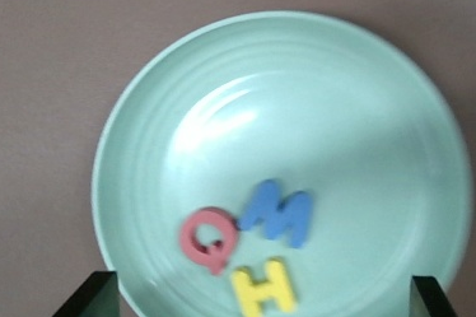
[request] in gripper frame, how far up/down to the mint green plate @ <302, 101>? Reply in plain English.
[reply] The TCP, moving up or down in the end effector's frame to center on the mint green plate @ <302, 101>, needs to go 5.9 centimeters up.
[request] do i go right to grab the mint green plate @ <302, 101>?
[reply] yep
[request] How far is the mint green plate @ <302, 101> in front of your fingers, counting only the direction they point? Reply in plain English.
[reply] Moving straight along its axis, the tool tip reaches the level of the mint green plate @ <302, 101> after 11.6 centimeters.
